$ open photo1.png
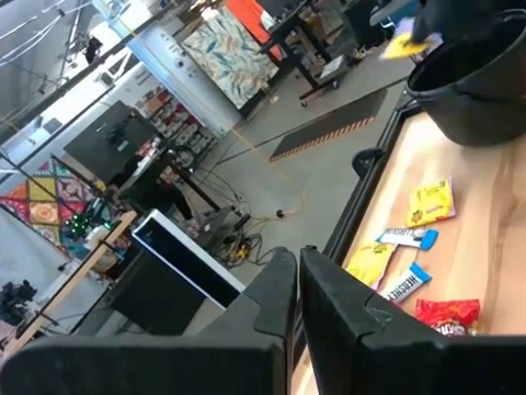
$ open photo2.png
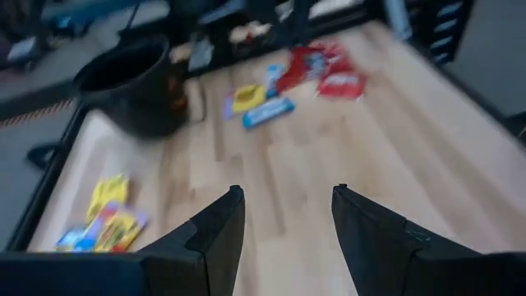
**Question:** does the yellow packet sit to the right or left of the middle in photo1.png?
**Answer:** right

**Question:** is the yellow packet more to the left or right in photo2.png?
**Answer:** left

